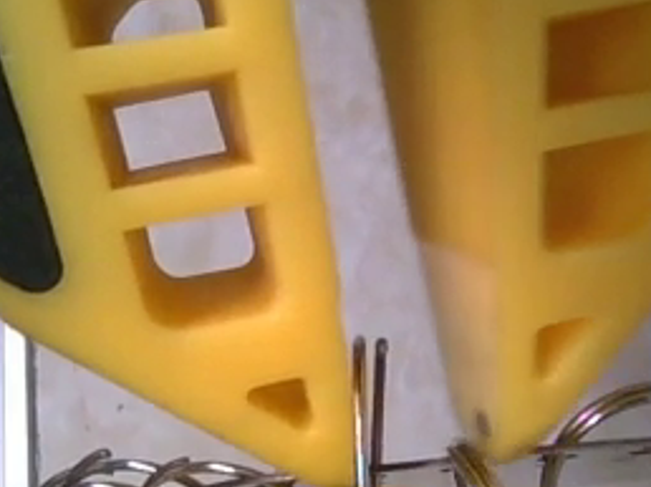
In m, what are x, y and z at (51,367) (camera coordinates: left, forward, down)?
(0.100, 0.369, 0.045)

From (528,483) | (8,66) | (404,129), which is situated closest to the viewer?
(8,66)

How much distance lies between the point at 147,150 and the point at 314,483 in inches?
12.43

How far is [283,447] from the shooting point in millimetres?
87

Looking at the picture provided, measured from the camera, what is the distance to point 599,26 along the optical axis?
0.275ft

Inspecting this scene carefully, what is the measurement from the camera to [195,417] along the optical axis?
0.09 m

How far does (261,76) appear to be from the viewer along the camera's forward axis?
0.07m

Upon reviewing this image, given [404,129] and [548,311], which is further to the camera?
[404,129]

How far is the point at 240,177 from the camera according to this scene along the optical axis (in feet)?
0.25

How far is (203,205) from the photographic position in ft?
0.25

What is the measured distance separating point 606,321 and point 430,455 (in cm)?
28.2

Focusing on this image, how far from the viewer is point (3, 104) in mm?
70

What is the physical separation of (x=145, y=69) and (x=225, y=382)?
0.03 meters

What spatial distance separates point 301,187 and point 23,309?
0.02 m

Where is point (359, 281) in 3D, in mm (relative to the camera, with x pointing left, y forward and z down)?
(-13, 386, 14)

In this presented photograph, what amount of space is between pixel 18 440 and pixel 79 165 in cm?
31.0

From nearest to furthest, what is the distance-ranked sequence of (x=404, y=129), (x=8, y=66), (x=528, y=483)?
1. (x=8, y=66)
2. (x=404, y=129)
3. (x=528, y=483)

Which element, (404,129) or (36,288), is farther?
(404,129)

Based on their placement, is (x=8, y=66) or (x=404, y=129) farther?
(x=404, y=129)

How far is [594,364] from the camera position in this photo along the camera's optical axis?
0.298 feet

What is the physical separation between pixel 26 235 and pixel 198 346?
1.6 centimetres

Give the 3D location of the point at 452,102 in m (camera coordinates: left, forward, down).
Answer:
(-0.011, 0.087, -0.013)

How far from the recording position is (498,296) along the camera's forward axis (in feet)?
0.28
